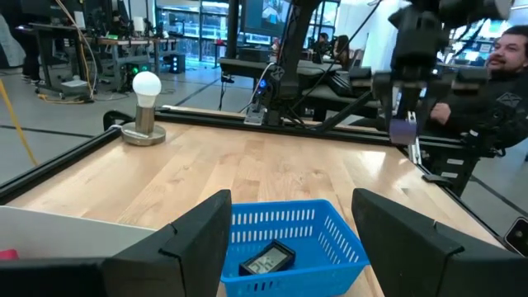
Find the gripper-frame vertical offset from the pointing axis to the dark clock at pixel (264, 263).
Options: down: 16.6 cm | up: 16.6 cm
down: 16.6 cm
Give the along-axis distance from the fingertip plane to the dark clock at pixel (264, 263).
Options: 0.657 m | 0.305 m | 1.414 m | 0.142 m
0.142 m
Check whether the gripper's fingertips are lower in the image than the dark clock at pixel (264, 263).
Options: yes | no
no
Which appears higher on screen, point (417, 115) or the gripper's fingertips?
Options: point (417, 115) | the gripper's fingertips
point (417, 115)
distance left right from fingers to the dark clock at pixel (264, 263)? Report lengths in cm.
left: 1.3 cm
